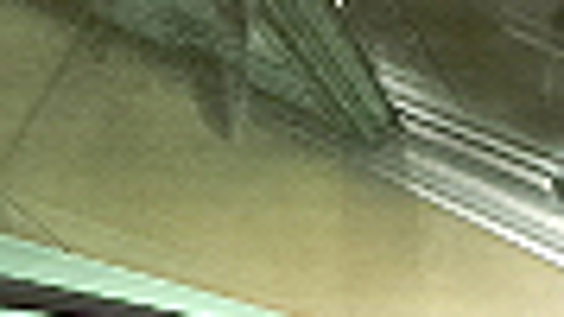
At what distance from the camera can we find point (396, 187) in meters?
1.223

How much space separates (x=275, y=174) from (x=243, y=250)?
184 millimetres

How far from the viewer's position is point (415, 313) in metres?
1.142

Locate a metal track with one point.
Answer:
(535, 218)

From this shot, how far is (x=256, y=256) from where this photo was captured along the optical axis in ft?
4.136

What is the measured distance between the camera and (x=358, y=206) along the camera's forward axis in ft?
4.059

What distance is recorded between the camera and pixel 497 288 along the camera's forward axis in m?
1.114

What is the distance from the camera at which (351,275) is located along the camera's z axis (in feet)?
3.942

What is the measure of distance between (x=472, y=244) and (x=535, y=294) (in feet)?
0.491

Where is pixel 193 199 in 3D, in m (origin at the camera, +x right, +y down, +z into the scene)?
(-0.196, 0.092, 1.280)

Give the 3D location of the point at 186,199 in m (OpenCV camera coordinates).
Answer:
(-0.210, 0.092, 1.280)

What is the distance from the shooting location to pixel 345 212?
4.074 feet

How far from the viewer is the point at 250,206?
1.266 m
